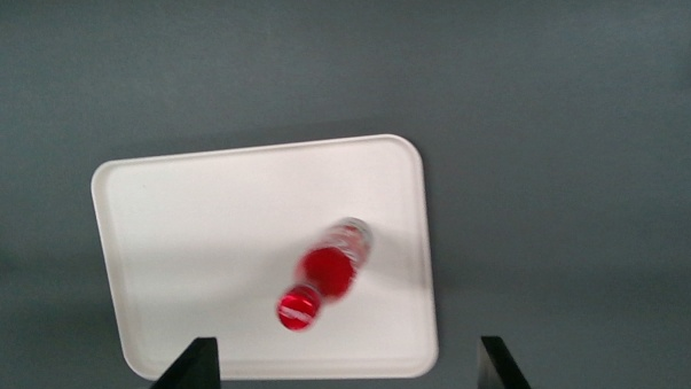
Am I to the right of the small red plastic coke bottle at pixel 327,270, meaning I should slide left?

yes

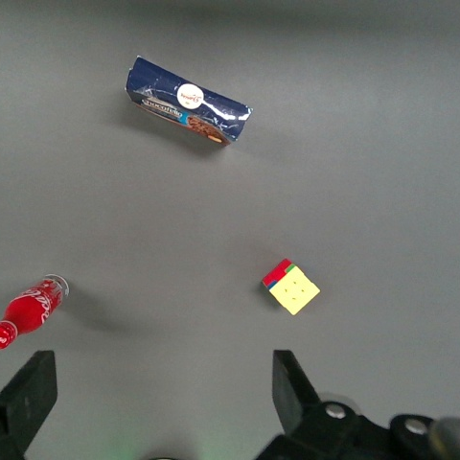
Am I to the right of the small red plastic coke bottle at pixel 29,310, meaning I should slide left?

yes

